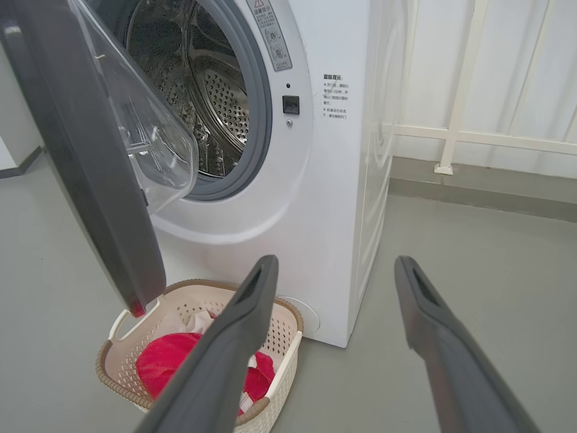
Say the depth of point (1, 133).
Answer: 1534 mm
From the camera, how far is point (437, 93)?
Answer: 1190 mm
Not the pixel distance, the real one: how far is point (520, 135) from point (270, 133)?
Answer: 1221 mm
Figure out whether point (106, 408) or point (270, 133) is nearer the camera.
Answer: Point (270, 133)
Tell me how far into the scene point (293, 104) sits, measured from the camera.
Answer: 392 mm
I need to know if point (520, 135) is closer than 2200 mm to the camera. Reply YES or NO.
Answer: YES
